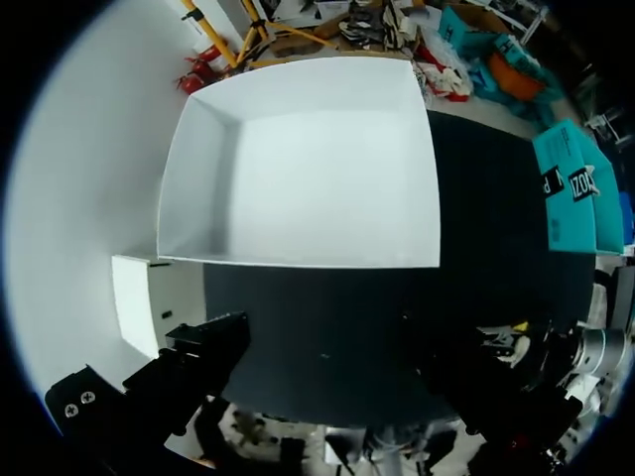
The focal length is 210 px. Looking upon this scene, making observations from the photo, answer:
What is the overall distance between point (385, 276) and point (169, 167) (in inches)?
15.78

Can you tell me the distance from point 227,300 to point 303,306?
0.513 ft

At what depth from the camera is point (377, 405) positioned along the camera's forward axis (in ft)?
1.070

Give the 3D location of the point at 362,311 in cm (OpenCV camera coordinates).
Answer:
(6.7, 11.6, 33.8)

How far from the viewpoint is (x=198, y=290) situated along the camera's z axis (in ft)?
3.059

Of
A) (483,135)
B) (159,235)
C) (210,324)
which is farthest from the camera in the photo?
(483,135)

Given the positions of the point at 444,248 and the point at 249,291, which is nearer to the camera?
the point at 444,248

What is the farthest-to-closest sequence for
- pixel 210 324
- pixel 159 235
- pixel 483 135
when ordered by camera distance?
pixel 483 135
pixel 159 235
pixel 210 324

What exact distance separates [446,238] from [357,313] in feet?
0.666

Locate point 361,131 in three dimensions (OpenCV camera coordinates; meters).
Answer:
(0.071, -0.206, 0.343)

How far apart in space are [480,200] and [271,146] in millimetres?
417

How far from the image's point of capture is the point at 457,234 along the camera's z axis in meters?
0.316

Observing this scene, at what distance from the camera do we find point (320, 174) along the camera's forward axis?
1.155 feet

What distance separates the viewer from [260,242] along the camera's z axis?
1.202 ft

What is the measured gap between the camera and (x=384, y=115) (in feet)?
1.106

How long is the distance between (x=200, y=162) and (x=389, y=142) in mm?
353

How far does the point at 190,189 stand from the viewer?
0.314 m

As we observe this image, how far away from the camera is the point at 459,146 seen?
316mm

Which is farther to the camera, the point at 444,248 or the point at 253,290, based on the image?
the point at 253,290

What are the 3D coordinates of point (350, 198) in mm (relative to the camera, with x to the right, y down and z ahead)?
(46, -75, 344)

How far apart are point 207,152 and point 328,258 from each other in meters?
0.316

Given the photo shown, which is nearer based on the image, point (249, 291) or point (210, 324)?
point (210, 324)

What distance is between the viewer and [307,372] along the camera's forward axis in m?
0.350
